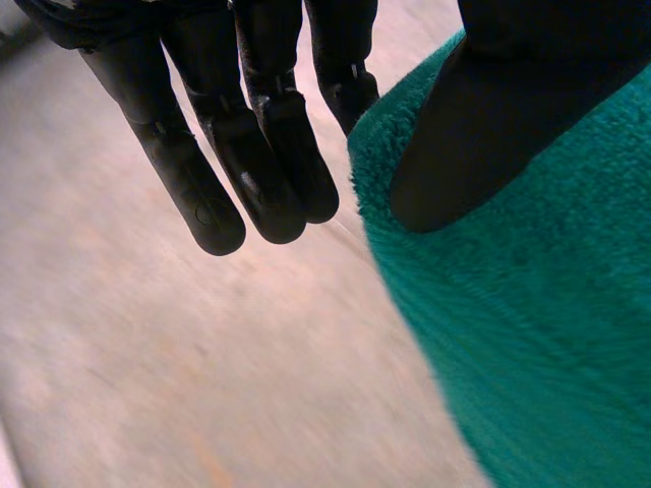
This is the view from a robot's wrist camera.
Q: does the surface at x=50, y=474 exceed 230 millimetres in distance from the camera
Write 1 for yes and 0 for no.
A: 1
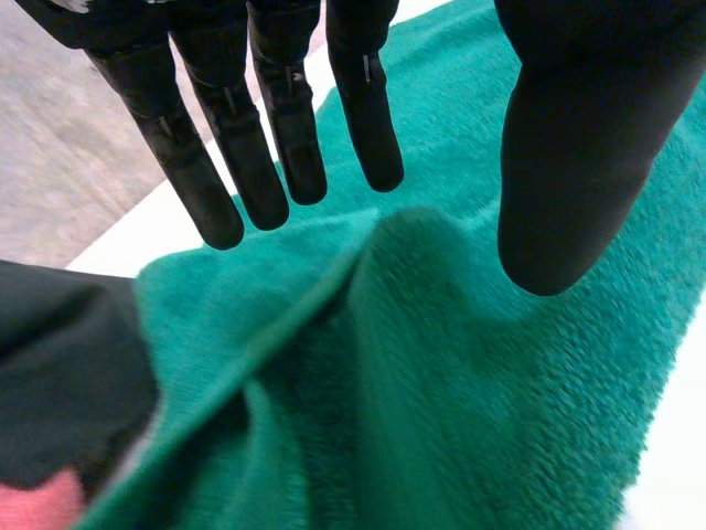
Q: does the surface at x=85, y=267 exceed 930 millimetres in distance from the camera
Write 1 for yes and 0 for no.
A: 0
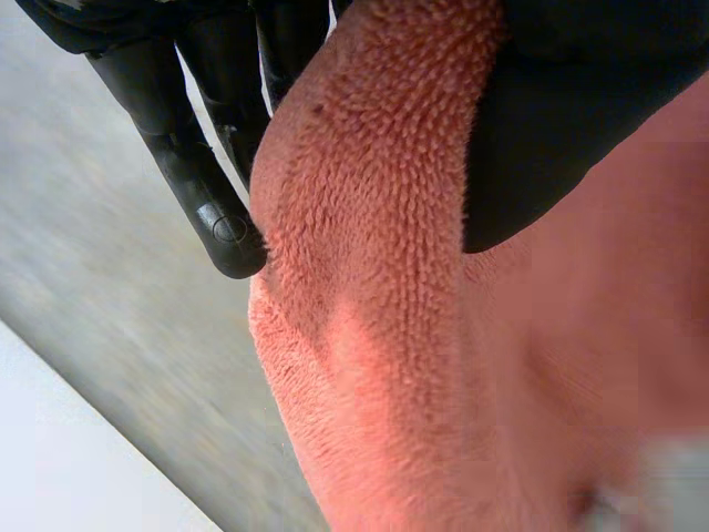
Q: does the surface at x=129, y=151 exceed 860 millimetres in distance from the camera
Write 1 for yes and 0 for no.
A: 0
